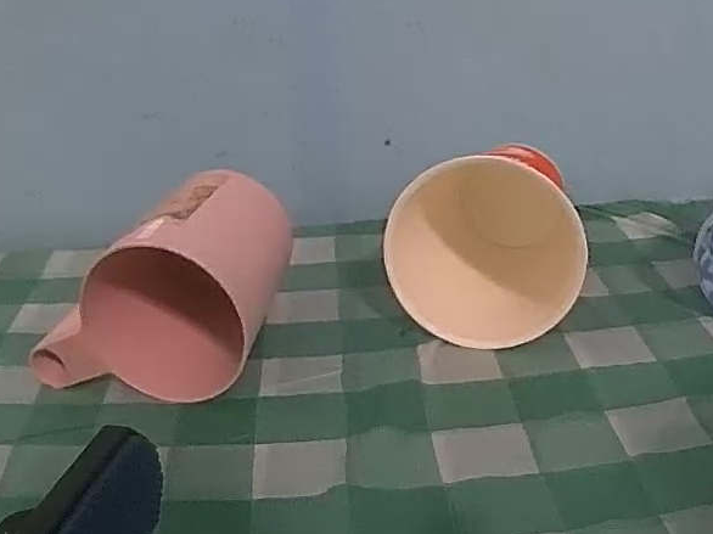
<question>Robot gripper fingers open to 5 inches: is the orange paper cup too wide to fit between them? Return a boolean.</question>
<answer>False</answer>
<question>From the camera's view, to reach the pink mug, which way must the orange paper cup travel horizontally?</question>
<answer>left</answer>
